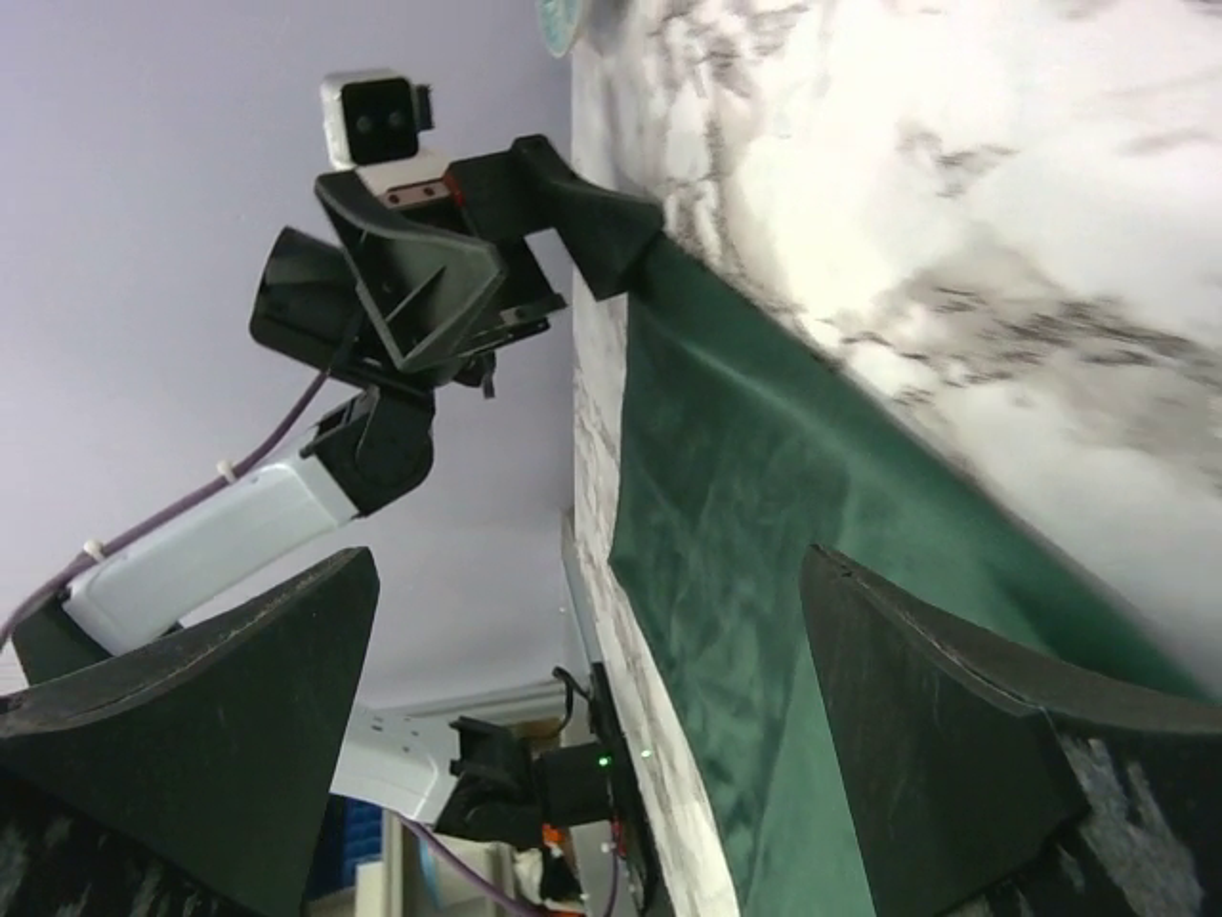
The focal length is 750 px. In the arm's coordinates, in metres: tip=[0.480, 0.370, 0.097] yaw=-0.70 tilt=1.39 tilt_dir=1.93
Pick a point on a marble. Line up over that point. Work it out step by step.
Marble: pixel (965, 195)
Where the gripper would land: (940, 522)
Error right in the picture: about -0.008 m (measured in the arm's xy plane; from this camera angle, the point appears right of the landing spot)
Error up in the picture: about 0.067 m
Picture right, in the arm's axes = (cos(yaw), sin(yaw)) = (cos(-0.70), sin(-0.70)) = (0.765, -0.644)
Picture up, in the arm's axes = (-sin(yaw), cos(yaw)) = (0.644, 0.765)
Move = error right * picture right + error up * picture up = -0.008 * (0.765, -0.644) + 0.067 * (0.644, 0.765) = (0.037, 0.056) m
New position = tip + move = (0.480, 0.370) + (0.037, 0.056) = (0.517, 0.426) m
Distance to move = sqrt(0.037^2 + 0.056^2) = 0.067 m
Lined up before moving (within 0.02 m)? 0.067 >= 0.02, so no
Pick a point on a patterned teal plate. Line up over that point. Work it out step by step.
Patterned teal plate: pixel (562, 37)
Where the gripper would land: (940, 522)
Error right in the picture: about -0.336 m
Error up in the picture: about 0.144 m
Picture right, in the arm's axes = (cos(yaw), sin(yaw)) = (cos(-0.70), sin(-0.70)) = (0.765, -0.644)
Picture up, in the arm's axes = (-sin(yaw), cos(yaw)) = (0.644, 0.765)
Move = error right * picture right + error up * picture up = -0.336 * (0.765, -0.644) + 0.144 * (0.644, 0.765) = (-0.164, 0.327) m
New position = tip + move = (0.480, 0.370) + (-0.164, 0.327) = (0.316, 0.697) m
Distance to move = sqrt((-0.164)^2 + 0.327^2) = 0.366 m
Lined up before moving (within 0.02 m)? 0.366 >= 0.02, so no
